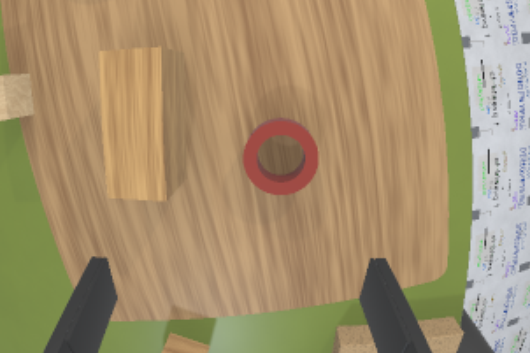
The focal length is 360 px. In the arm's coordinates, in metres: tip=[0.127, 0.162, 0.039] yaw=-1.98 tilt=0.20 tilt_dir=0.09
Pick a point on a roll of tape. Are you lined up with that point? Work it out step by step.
Roll of tape: pixel (285, 180)
Going straight down, the gripper lands at: (259, 171)
Gap right in the picture ≈ 0.017 m
Gap up in the picture ≈ -0.007 m
Picture right, in the arm's axes = (cos(yaw), sin(yaw)) = (cos(-1.98), sin(-1.98)) = (-0.398, -0.917)
Picture up, in the arm's axes = (-sin(yaw), cos(yaw)) = (0.917, -0.398)
Move = gap right · picture right + gap up · picture up = 0.017 · (-0.398, -0.917) + (-0.007) · (0.917, -0.398) = (-0.013, -0.013) m
Target = tip + move = (0.127, 0.162) + (-0.013, -0.013) = (0.114, 0.149) m
Length of the move = √((-0.013)² + (-0.013)²) = 0.018 m
Lined up (within 0.02 m)? 0.018 < 0.02, so yes
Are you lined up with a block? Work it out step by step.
Block: pixel (143, 122)
Going straight down, the gripper lands at: (259, 171)
Gap right in the picture ≈ -0.067 m
Gap up in the picture ≈ 0.037 m
Picture right, in the arm's axes = (cos(yaw), sin(yaw)) = (cos(-1.98), sin(-1.98)) = (-0.398, -0.917)
Picture up, in the arm's axes = (-sin(yaw), cos(yaw)) = (0.917, -0.398)
Move = gap right · picture right + gap up · picture up = -0.067 · (-0.398, -0.917) + 0.037 · (0.917, -0.398) = (0.061, 0.047) m
Target = tip + move = (0.127, 0.162) + (0.061, 0.047) = (0.188, 0.209) m
Length of the move = √(0.061² + 0.047²) = 0.077 m
Lined up (within 0.02 m)? 0.077 ≥ 0.02, so no
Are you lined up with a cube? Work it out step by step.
Cube: pixel (4, 97)
Going straight down, the gripper lands at: (259, 171)
Gap right in the picture ≈ -0.192 m
Gap up in the picture ≈ 0.055 m
Picture right, in the arm's axes = (cos(yaw), sin(yaw)) = (cos(-1.98), sin(-1.98)) = (-0.398, -0.917)
Picture up, in the arm's axes = (-sin(yaw), cos(yaw)) = (0.917, -0.398)
Move = gap right · picture right + gap up · picture up = -0.192 · (-0.398, -0.917) + 0.055 · (0.917, -0.398) = (0.127, 0.154) m
Target = tip + move = (0.127, 0.162) + (0.127, 0.154) = (0.254, 0.316) m
Length of the move = √(0.127² + 0.154²) = 0.200 m
Lined up (within 0.02 m)? 0.200 ≥ 0.02, so no
